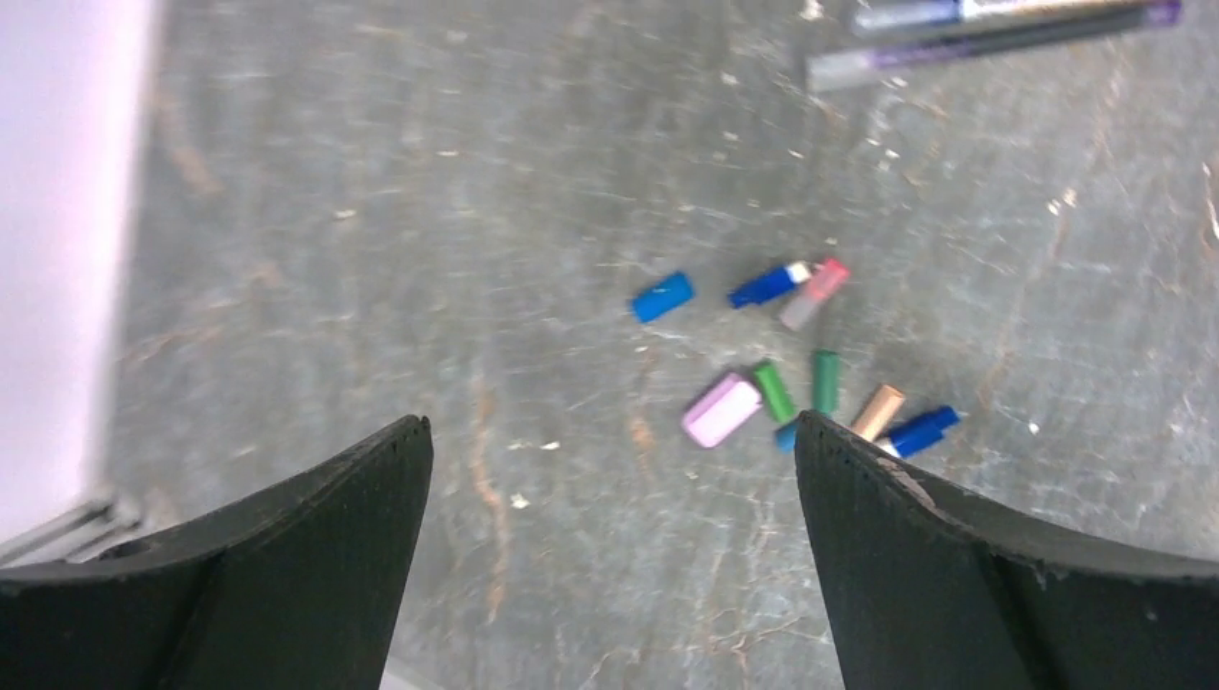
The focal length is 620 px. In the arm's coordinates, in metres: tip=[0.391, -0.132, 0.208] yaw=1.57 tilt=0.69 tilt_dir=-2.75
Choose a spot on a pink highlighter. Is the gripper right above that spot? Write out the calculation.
Pink highlighter: at (729, 403)
Where the gripper would land: (724, 294)
Error right in the image ≈ 0.007 m
Error up in the image ≈ -0.054 m
Image right, in the arm's axes = (cos(yaw), sin(yaw)) = (cos(1.57), sin(1.57)) = (0.001, 1.000)
Image up, in the arm's axes = (-sin(yaw), cos(yaw)) = (-1.000, 0.001)
Move = error right · image right + error up · image up = 0.007 · (0.001, 1.000) + (-0.054) · (-1.000, 0.001) = (0.054, 0.007) m
Target = tip + move = (0.391, -0.132) + (0.054, 0.007) = (0.445, -0.125) m
Length of the move = √(0.054² + 0.007²) = 0.054 m
Lined up (within 0.02 m)? 0.054 ≥ 0.02, so no
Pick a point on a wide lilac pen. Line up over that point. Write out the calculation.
Wide lilac pen: at (840, 71)
Where the gripper would land: (724, 294)
Error right in the image ≈ 0.050 m
Error up in the image ≈ 0.105 m
Image right, in the arm's axes = (cos(yaw), sin(yaw)) = (cos(1.57), sin(1.57)) = (0.001, 1.000)
Image up, in the arm's axes = (-sin(yaw), cos(yaw)) = (-1.000, 0.001)
Move = error right · image right + error up · image up = 0.050 · (0.001, 1.000) + 0.105 · (-1.000, 0.001) = (-0.105, 0.050) m
Target = tip + move = (0.391, -0.132) + (-0.105, 0.050) = (0.286, -0.082) m
Length of the move = √((-0.105)² + 0.050²) = 0.116 m
Lined up to begin with (within 0.02 m)? 0.116 ≥ 0.02, so no
